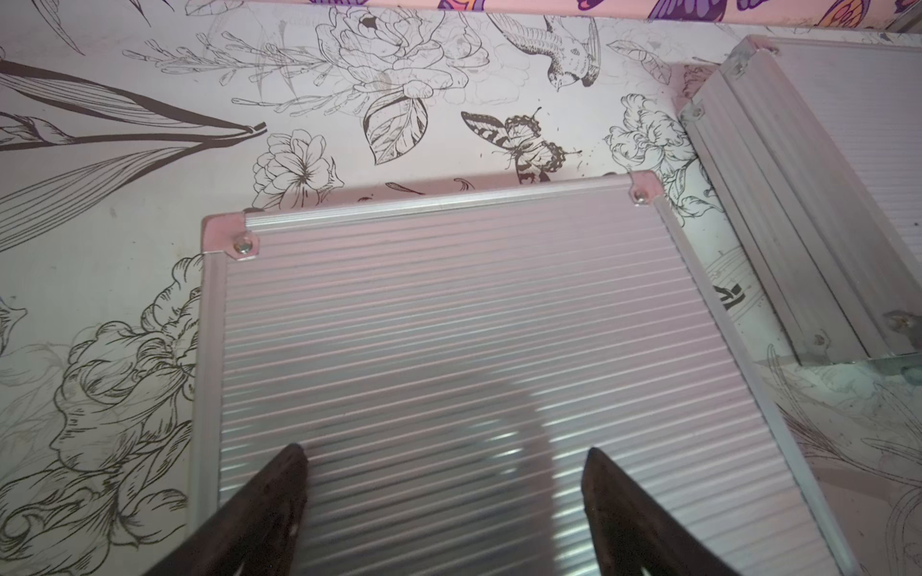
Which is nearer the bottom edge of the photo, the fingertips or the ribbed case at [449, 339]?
the fingertips
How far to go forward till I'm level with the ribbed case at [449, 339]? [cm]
3.4 cm
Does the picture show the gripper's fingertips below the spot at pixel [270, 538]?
no
